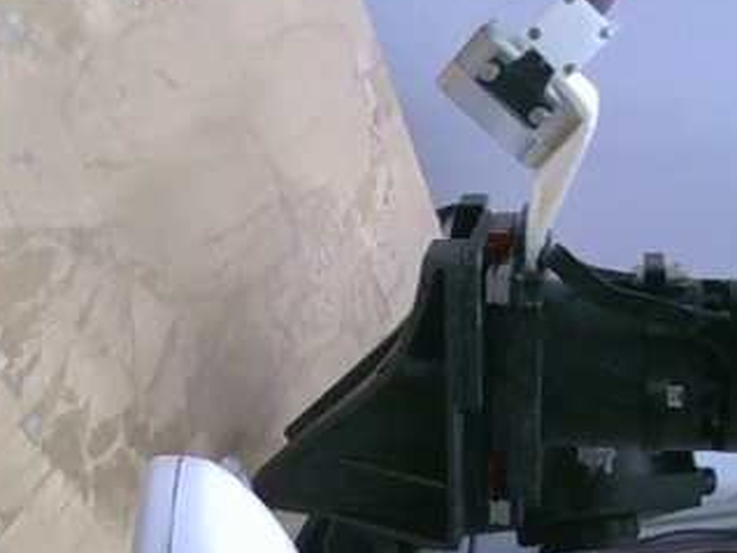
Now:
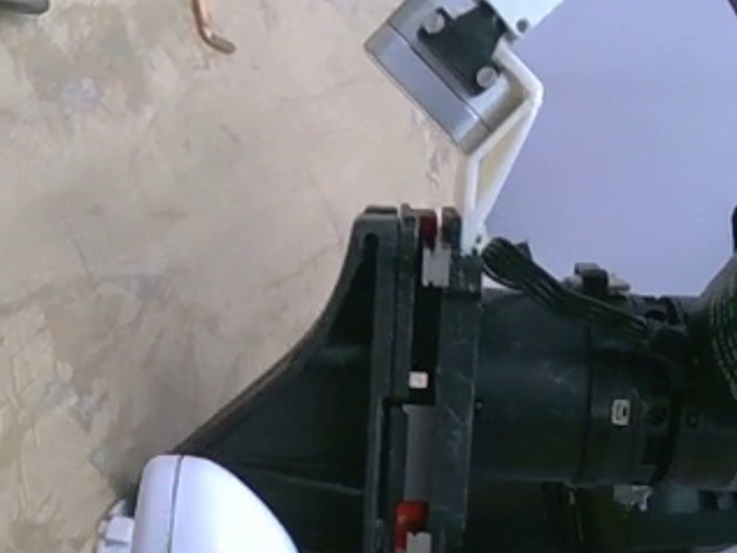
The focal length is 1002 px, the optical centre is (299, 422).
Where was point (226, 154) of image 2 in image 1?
[164, 100]
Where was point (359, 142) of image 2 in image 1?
[300, 93]
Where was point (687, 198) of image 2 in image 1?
[628, 159]
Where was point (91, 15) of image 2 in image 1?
out of view
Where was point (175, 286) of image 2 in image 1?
[110, 241]
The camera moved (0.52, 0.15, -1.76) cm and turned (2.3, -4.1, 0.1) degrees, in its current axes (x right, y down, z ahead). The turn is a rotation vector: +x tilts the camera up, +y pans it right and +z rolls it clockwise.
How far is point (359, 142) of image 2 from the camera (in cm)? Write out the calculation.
In image 1: (300, 93)
Lens distortion: small
With the camera's turn undone = (300, 93) rotated by (-2.3, 4.1, -0.1) degrees = (371, 136)
Shift in x = 371 - 359 = 12 px
Pixels from centre = 371 - 299 = 72 px
Depth = (focal length * move right - pixels from centre * move ahead) / shift = (1002 * 0.52 - 72 * (-1.76)) / 12 = (521.04 - (-126.72)) / 12 = 647.76 / 12 = 54.0 cm
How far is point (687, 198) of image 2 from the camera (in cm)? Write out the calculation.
In image 1: (628, 159)
Lens distortion: small
With the camera's turn undone = (628, 159) rotated by (-2.3, 4.1, -0.1) degrees = (705, 195)
Shift in x = 705 - 687 = 18 px
Pixels from centre = 705 - 299 = 406 px
Depth = (focal length * move right - pixels from centre * move ahead) / shift = (1002 * 0.52 - 406 * (-1.76)) / 18 = (521.04 - (-714.56)) / 18 = 1235.6 / 18 = 68.6 cm
